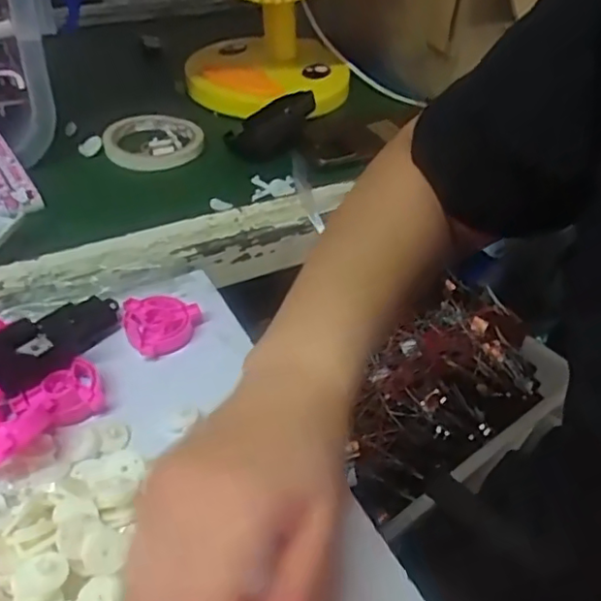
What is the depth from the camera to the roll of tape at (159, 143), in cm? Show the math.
Edges: (102, 143), (204, 143)
Physical span across the line of sight ≈ 10.6 cm
Span in pixels = 204 - 102 = 102 px
Focal length ≈ 610 px
Depth = focal length × physical span / span in pixels = 610 × 10.6 / 102 = 63.4 cm
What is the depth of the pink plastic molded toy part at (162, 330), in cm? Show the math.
Edges: (121, 320), (202, 320)
Physical span across the line of sight ≈ 5.9 cm
Span in pixels = 202 - 121 = 81 px
Depth = focal length × physical span / span in pixels = 610 × 5.9 / 81 = 44.4 cm
